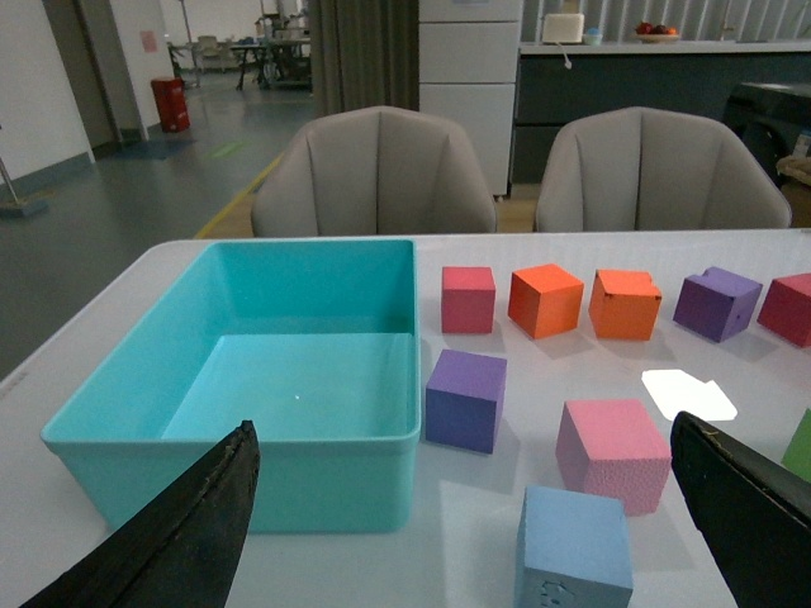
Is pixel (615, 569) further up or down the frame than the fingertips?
In the frame, pixel (615, 569) appears further down.

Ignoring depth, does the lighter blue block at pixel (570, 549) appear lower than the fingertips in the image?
Yes.

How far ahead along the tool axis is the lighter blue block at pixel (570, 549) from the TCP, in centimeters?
10.2 centimeters or so.

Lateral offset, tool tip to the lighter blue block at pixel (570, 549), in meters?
0.085 meters to the right, more or less.

